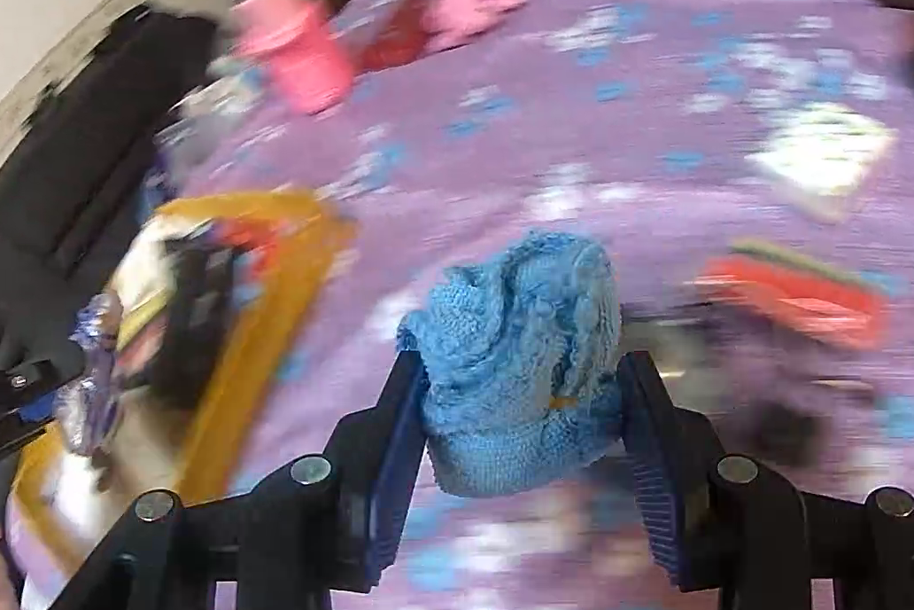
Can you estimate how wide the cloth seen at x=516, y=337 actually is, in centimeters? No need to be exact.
Close to 4 centimeters.
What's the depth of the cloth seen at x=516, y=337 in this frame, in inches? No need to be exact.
4 inches or so.
